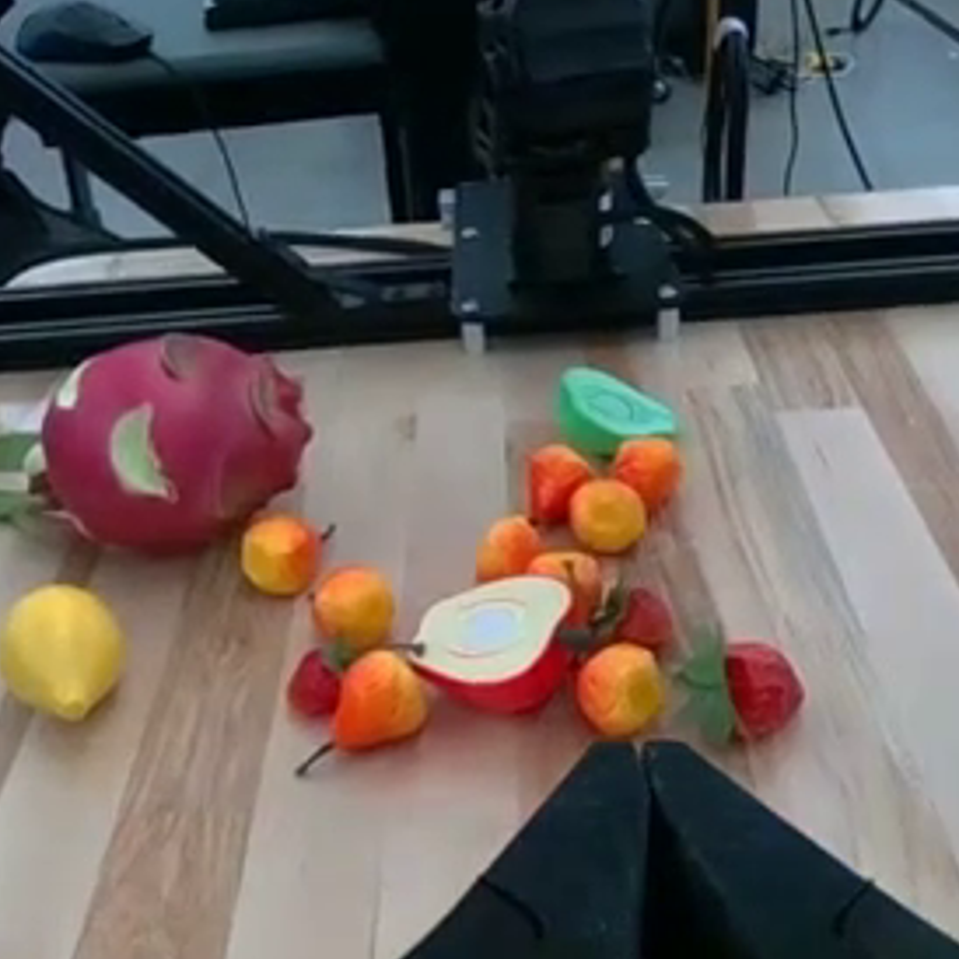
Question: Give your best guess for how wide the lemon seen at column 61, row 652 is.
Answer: ~43 millimeters

